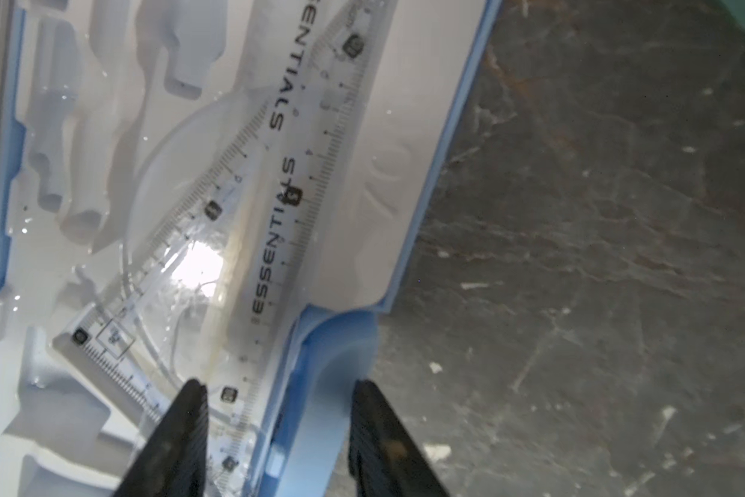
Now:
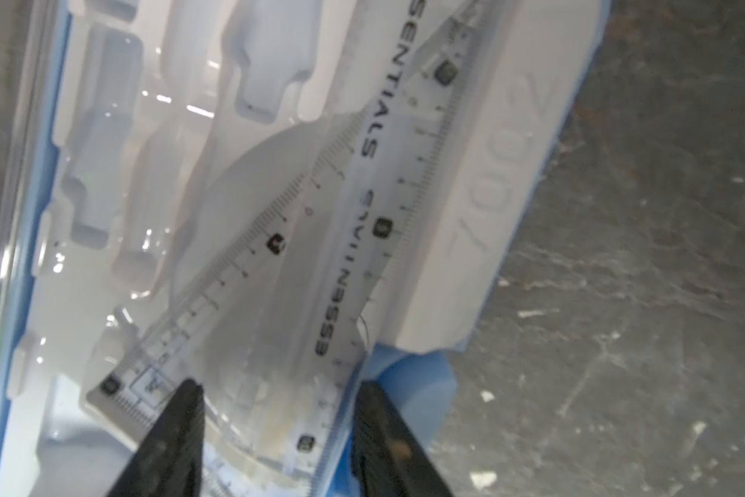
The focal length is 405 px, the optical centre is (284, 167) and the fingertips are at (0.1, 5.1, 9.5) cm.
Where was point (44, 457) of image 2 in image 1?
[24, 397]
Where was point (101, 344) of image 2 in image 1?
[63, 296]
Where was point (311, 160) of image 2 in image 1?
[236, 132]
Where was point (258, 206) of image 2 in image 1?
[193, 174]
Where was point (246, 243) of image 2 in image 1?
[186, 209]
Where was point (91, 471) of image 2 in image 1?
[63, 413]
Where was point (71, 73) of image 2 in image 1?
[27, 59]
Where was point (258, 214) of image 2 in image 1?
[194, 182]
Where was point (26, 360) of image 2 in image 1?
[4, 309]
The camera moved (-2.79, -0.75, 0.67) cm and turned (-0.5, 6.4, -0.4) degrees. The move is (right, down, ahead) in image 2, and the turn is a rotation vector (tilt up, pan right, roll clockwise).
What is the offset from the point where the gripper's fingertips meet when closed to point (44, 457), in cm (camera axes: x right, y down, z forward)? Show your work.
Same point in image 1: (24, 397)
Lens distortion: small
Corrected for the turn = (24, 397) rotated by (0.5, -6.4, 0.4) degrees = (-45, 409)
Parallax in x = -45 − 44 = -89 px
Pixels from centre = -45 − 284 = -329 px
Depth = (focal length × move right − pixels from centre × move ahead) ÷ parallax = (405 × (-2.79) − (-329) × 0.67) ÷ (-89) = (-1129.95 − (-220.43)) ÷ (-89) = -909.52 ÷ (-89) = 10.2 cm
Right of the camera ≈ -6.1 cm
Down from the camera ≈ 6.8 cm
Offset = (right, down, depth) − fingertips = (-6.1, 6.8, 10.2) − (0.1, 5.1, 9.5) = (-6.2, 1.7, 0.7) cm
Between the fingers? no
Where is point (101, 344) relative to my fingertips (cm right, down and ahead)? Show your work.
Same point in image 1: (63, 296)
Lens distortion: small
Corrected for the turn = (63, 296) rotated by (0.5, -6.4, 0.4) degrees = (0, 299)
Parallax in x = 0 − 101 = -101 px
Pixels from centre = 0 − 284 = -284 px
Depth = (focal length × move right − pixels from centre × move ahead) ÷ parallax = (405 × (-2.79) − (-284) × 0.67) ÷ (-101) = (-1129.95 − (-190.28)) ÷ (-101) = -939.67 ÷ (-101) = 9.3 cm
Right of the camera ≈ -4.2 cm
Down from the camera ≈ 3.8 cm
Offset = (right, down, depth) − fingertips = (-4.2, 3.8, 9.3) − (0.1, 5.1, 9.5) = (-4.3, -1.3, -0.2) cm
Between the fingers? maybe
